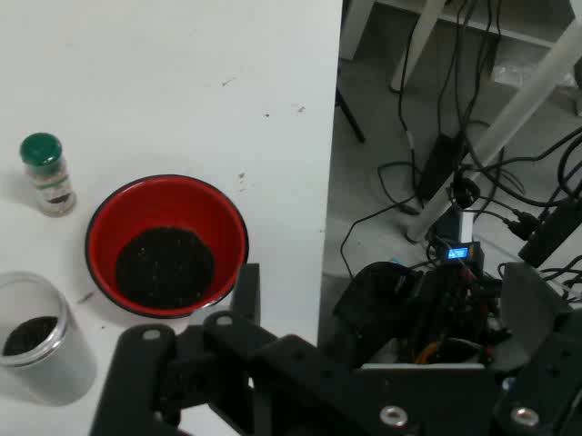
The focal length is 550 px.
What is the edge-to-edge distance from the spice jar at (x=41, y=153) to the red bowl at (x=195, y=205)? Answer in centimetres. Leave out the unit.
4.2
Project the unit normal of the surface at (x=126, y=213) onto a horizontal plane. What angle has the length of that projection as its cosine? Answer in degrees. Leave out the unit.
21
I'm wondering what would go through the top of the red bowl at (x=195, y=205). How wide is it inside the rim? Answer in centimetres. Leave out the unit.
14.2
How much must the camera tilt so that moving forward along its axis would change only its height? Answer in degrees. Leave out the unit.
29
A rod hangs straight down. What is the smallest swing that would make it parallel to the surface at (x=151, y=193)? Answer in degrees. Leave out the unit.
21
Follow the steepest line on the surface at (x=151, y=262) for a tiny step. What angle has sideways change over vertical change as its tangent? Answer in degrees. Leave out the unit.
72
